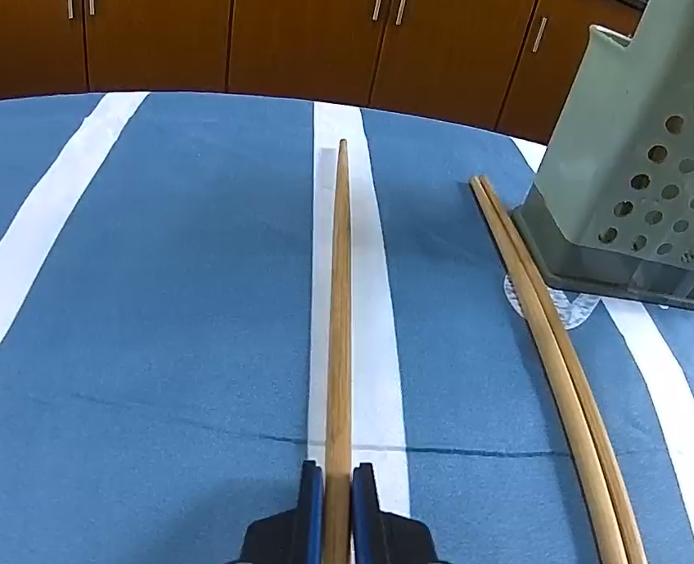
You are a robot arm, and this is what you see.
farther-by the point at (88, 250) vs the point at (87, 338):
2.9cm
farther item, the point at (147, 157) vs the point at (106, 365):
the point at (147, 157)
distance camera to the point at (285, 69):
120.6cm
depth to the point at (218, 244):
18.5cm
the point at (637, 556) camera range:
11.3cm
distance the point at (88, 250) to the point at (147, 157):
7.1cm
